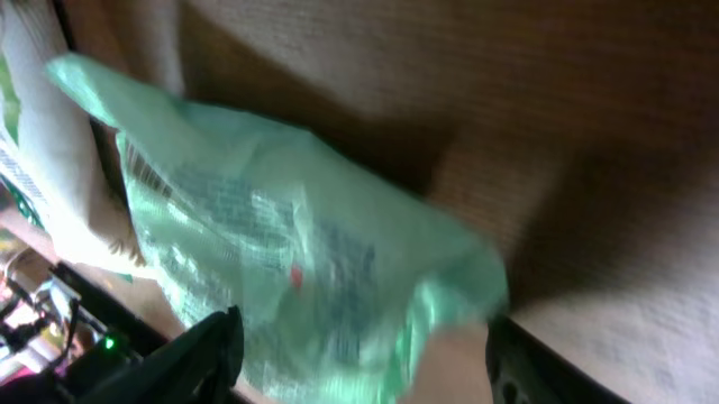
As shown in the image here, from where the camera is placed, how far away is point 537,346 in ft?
0.24

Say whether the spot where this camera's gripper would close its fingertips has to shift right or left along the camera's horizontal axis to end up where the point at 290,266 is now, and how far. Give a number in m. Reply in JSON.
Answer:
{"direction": "left", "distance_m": 0.017}

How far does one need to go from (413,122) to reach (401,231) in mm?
24

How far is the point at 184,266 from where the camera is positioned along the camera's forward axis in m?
0.11

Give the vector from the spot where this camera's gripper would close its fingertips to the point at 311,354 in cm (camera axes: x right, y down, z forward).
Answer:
(-1.2, 0.7, 0.4)

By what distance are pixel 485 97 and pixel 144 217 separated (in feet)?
0.35

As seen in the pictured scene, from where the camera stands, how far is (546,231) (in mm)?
75

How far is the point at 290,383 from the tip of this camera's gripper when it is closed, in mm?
29

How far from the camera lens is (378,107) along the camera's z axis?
8.1 cm

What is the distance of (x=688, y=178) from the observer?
5.7 centimetres

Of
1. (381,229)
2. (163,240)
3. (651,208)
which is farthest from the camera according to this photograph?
(163,240)

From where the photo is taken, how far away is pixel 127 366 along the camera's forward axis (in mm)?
460

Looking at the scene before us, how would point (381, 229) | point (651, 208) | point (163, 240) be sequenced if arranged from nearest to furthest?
point (651, 208), point (381, 229), point (163, 240)

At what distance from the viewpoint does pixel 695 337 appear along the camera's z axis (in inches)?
2.79

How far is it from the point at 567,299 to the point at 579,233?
1.9 cm

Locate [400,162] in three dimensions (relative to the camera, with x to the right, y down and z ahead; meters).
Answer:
(0.010, -0.009, 0.086)

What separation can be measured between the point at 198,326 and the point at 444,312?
0.06 m

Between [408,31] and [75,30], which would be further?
[75,30]

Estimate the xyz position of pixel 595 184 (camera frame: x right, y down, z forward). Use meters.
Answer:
(0.043, -0.003, 0.065)

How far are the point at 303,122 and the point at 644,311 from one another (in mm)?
87

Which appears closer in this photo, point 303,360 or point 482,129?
point 482,129

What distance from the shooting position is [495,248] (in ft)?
0.28

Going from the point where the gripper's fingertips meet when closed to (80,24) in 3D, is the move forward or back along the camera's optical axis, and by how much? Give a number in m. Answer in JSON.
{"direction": "forward", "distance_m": 0.033}

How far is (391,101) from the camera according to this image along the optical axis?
0.08 m

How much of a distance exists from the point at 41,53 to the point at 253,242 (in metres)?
0.12

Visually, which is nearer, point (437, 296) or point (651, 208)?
point (651, 208)

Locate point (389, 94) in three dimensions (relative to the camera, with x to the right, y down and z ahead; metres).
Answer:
(0.007, -0.022, 0.077)
